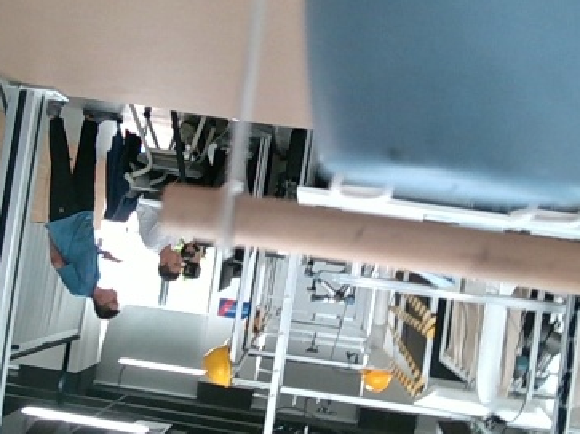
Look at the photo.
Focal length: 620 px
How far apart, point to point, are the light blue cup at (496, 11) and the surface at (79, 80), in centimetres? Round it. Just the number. 70
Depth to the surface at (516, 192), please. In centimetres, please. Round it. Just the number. 16
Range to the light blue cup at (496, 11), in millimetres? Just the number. 159
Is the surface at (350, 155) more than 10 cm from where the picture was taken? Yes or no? yes
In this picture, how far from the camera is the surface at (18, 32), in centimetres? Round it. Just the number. 61
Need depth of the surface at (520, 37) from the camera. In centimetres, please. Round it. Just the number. 16
